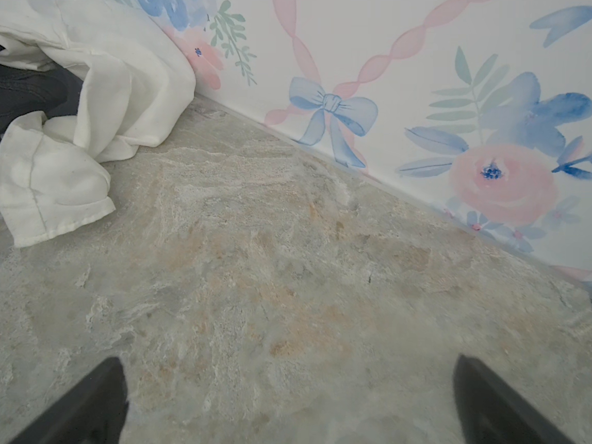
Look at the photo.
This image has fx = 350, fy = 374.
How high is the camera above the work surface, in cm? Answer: 36.8
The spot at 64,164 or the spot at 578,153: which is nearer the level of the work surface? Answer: spot at 64,164
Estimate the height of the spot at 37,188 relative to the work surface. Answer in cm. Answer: 6.3
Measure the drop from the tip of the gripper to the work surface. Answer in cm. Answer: 26.8
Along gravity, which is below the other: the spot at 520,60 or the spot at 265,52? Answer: spot at 265,52
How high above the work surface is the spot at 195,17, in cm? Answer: 10.7
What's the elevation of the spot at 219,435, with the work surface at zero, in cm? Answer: 0.0
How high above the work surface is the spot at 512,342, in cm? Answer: 0.0
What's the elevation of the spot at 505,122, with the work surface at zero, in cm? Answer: 15.4
